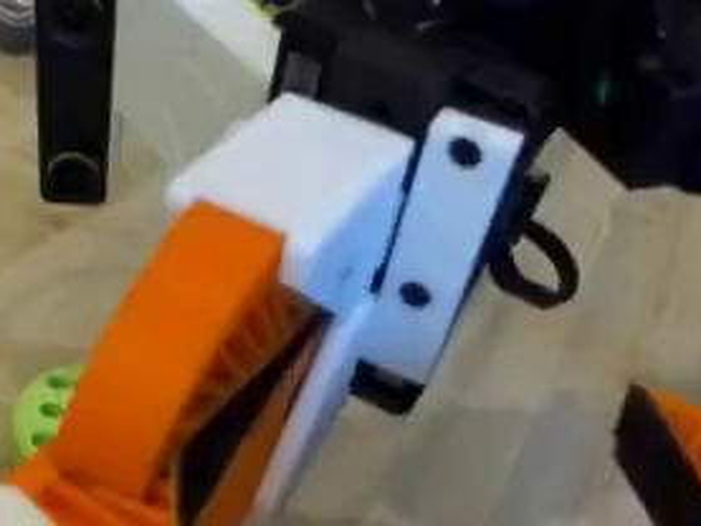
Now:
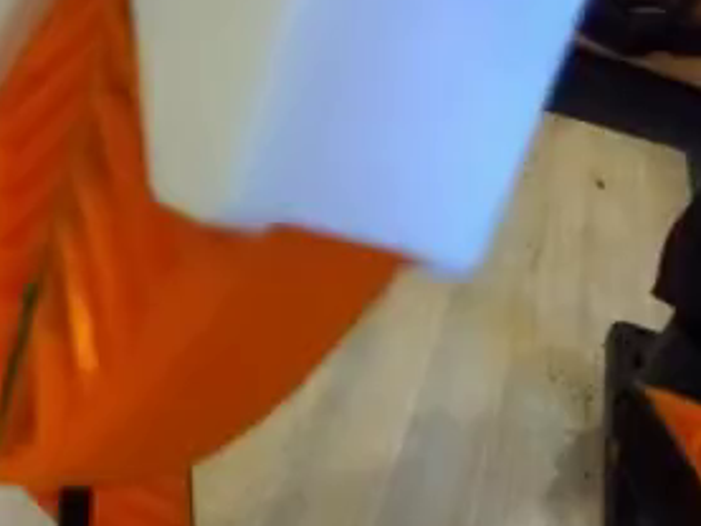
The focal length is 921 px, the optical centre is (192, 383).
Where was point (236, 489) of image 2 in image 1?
[337, 500]
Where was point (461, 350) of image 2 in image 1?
[574, 390]
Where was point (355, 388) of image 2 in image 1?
[462, 416]
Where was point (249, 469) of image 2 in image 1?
[351, 482]
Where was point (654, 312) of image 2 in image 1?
out of view
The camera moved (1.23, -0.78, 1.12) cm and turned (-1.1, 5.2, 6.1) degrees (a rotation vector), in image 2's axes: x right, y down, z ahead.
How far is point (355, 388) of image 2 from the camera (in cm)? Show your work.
In image 1: (462, 416)
Lens distortion: small
Without the rotation = (462, 416) rotated by (1.1, -5.2, -6.1) degrees = (374, 374)
Shift in x = 374 - 355 = 19 px
Pixels from centre = 374 - 192 = 182 px
Depth = (focal length × move right - pixels from centre × move ahead) / shift = (921 × 1.23 - 182 × 1.12) / 19 = (1132.83 - 203.84) / 19 = 928.99 / 19 = 48.9 cm
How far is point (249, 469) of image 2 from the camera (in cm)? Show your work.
In image 1: (351, 482)
Lens distortion: small
Without the rotation = (351, 482) rotated by (1.1, -5.2, -6.1) degrees = (274, 450)
Shift in x = 274 - 249 = 25 px
Pixels from centre = 274 - 192 = 82 px
Depth = (focal length × move right - pixels from centre × move ahead) / shift = (921 × 1.23 - 82 × 1.12) / 25 = (1132.83 - 91.84) / 25 = 1040.99 / 25 = 41.6 cm
